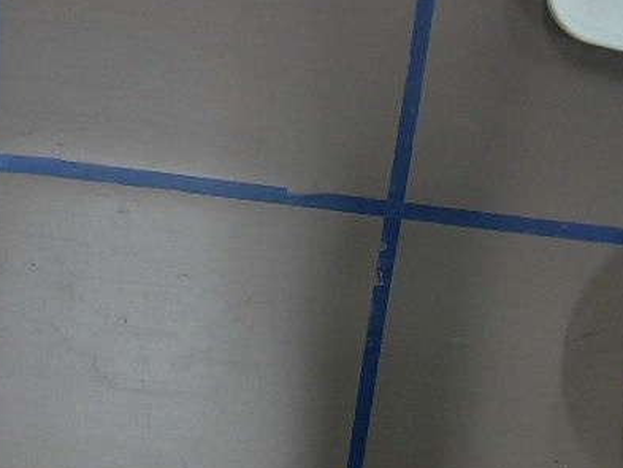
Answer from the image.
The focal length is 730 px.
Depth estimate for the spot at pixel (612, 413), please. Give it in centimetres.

46.1

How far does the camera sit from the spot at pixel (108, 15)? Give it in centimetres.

41.7

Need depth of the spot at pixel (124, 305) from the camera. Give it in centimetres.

43.7

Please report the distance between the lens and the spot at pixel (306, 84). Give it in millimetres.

427

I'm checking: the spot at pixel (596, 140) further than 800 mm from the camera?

no

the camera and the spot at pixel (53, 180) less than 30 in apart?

yes

